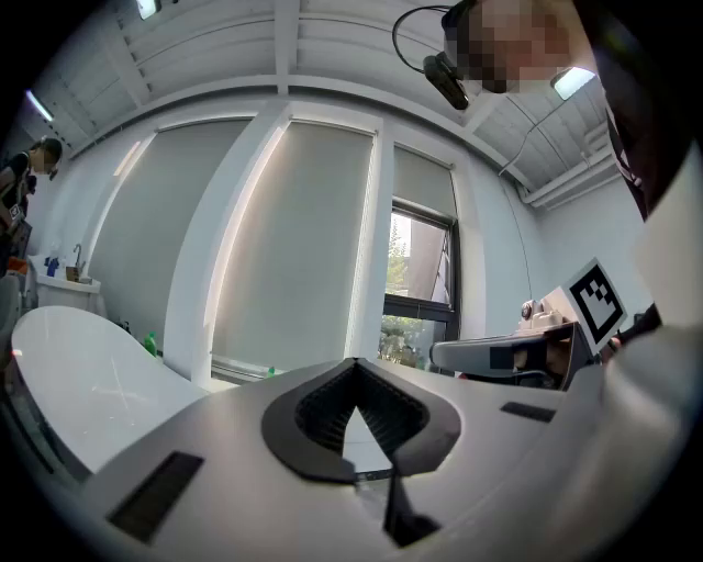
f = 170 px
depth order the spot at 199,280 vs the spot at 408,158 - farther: the spot at 408,158
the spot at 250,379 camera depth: 32.9 inches
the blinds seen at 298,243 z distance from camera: 36.5 inches
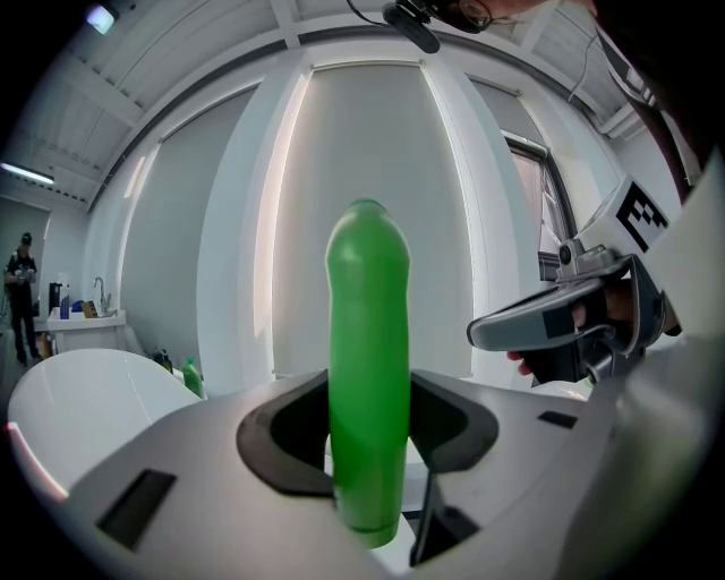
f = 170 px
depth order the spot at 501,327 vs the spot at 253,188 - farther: the spot at 253,188
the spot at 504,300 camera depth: 16.5 inches
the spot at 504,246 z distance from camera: 16.3 inches
